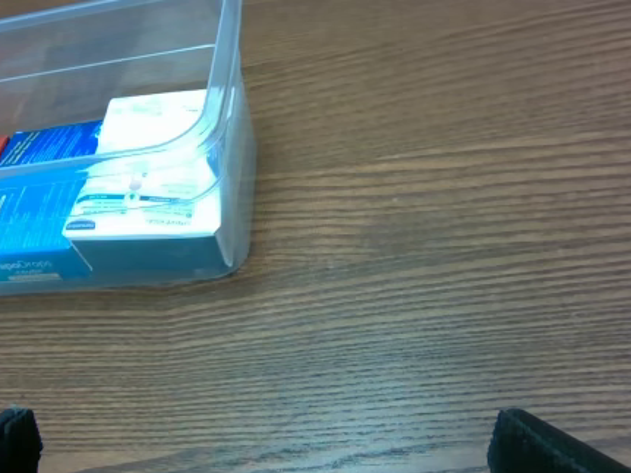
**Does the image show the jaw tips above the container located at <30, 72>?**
No.

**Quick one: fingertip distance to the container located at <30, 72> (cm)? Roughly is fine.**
29 cm.

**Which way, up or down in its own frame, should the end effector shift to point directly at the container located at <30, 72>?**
Up.

